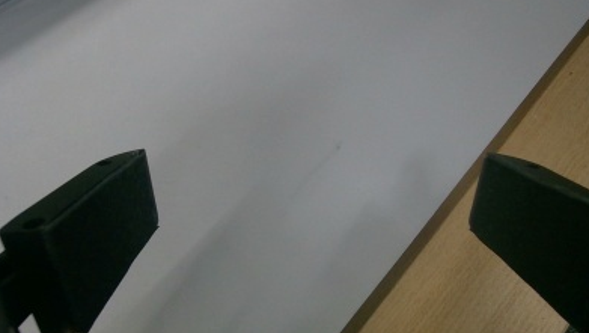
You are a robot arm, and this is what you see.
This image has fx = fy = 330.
the spot at column 580, row 98 depth from viewpoint (cm): 16.1
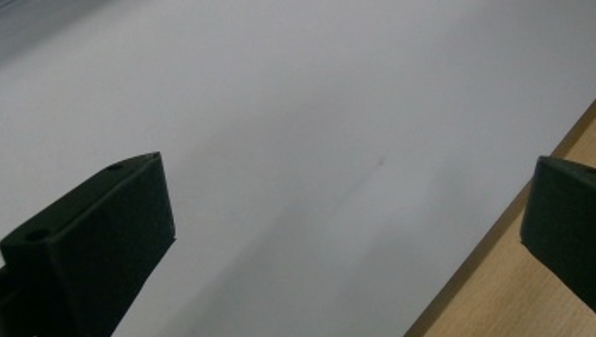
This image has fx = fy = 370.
the spot at column 65, row 82 depth from viewpoint (cm): 17.6
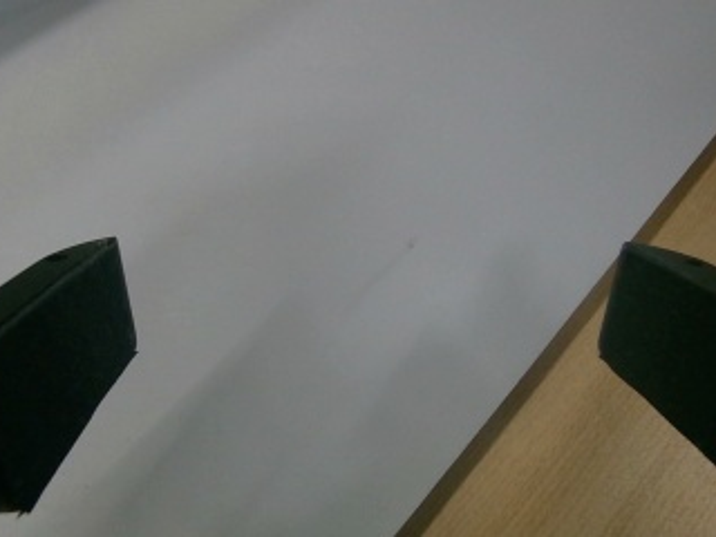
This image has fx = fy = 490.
the spot at column 578, row 220 depth from viewpoint (cm): 14.5
